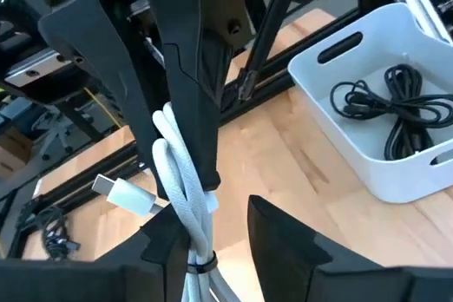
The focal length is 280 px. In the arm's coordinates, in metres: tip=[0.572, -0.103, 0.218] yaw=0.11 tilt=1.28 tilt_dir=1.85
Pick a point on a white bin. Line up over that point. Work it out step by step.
White bin: at (401, 180)
Spot straight below the gripper: (220, 208)
Gap right in the image ~ 0.101 m
Gap up in the image ~ 0.093 m
Image right, in the arm's axes = (cos(yaw), sin(yaw)) = (cos(0.11), sin(0.11)) = (0.994, 0.110)
Image up, in the arm's axes = (-sin(yaw), cos(yaw)) = (-0.110, 0.994)
Move = gap right * image right + gap up * image up = 0.101 * (0.994, 0.110) + 0.093 * (-0.110, 0.994) = (0.090, 0.104) m
Target = tip + move = (0.572, -0.103) + (0.090, 0.104) = (0.662, 0.001) m
Distance to move = sqrt(0.090**2 + 0.104**2) = 0.138 m
Lined up before moving (within 0.02 m)? 0.138 >= 0.02, so no
